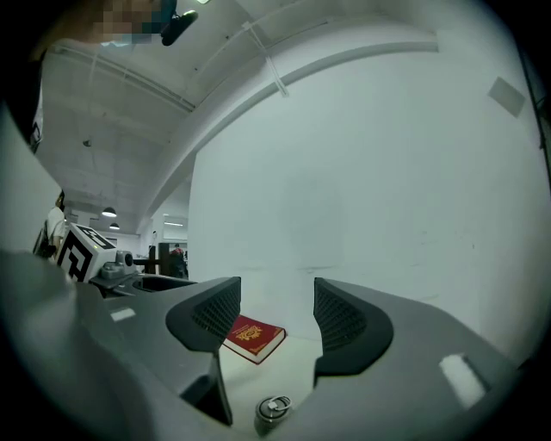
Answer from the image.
closer to camera: the point at [332, 214] or the point at [217, 125]? Answer: The point at [332, 214].
closer to camera: the point at [222, 325] or the point at [207, 164]? Answer: The point at [222, 325].
closer to camera: the point at [181, 164] or the point at [183, 185]? Answer: The point at [181, 164].
distance from camera to the point at [295, 305] (cm)? No need to be exact. Answer: 42 centimetres.
